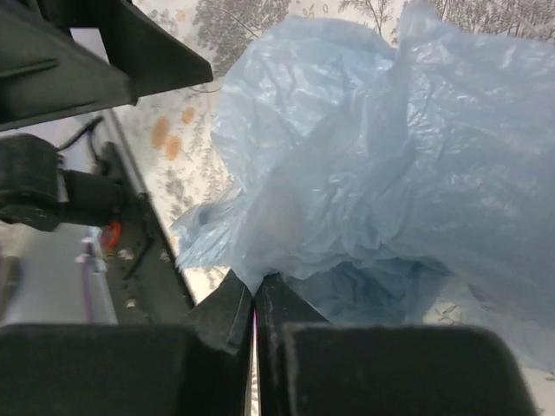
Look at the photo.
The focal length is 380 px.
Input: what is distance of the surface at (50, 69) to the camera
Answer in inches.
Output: 6.4 in
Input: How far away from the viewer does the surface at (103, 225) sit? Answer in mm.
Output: 438 mm
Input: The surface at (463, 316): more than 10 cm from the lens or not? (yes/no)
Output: yes
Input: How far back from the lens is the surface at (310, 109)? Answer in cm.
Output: 15.6 cm
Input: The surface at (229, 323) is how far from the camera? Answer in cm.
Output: 7.7 cm
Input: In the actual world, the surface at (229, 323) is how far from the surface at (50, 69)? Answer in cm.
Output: 15.3 cm
